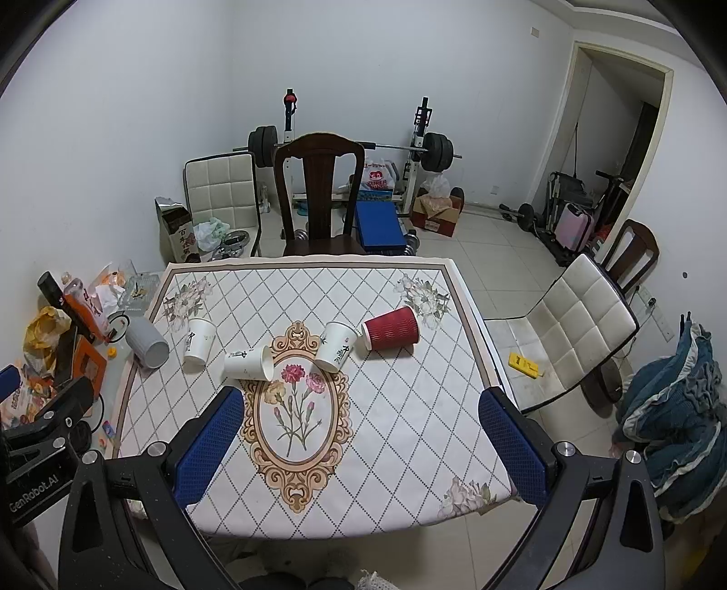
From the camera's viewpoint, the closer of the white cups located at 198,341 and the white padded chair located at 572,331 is the white cups.
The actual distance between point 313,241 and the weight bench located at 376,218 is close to 0.65 m.
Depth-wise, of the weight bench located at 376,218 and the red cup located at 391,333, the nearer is the red cup.
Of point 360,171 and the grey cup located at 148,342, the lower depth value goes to the grey cup located at 148,342.
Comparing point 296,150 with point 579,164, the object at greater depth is point 579,164.
